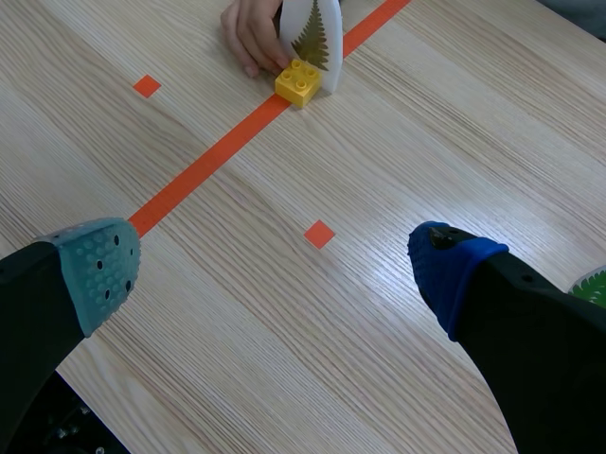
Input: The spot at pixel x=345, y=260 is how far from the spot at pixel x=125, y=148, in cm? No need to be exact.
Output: 22 cm.
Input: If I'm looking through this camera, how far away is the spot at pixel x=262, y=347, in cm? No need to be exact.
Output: 28 cm.
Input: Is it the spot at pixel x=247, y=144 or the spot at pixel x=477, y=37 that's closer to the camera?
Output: The spot at pixel x=247, y=144.
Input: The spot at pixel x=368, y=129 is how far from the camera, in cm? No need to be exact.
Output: 35 cm.
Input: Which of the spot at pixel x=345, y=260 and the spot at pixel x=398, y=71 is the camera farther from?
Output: The spot at pixel x=398, y=71.
